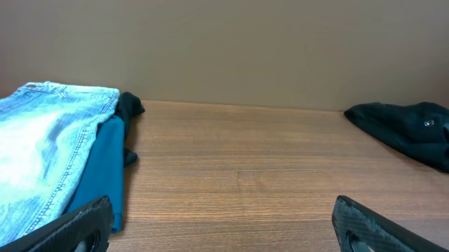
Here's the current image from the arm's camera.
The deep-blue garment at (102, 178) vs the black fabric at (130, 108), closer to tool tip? deep-blue garment
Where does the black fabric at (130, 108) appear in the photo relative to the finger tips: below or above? above
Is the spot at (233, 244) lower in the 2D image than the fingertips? yes
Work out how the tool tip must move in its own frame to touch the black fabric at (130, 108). left 20.3 cm, down 10.7 cm, forward 38.1 cm
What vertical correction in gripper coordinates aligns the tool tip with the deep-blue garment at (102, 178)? down 12.6 cm
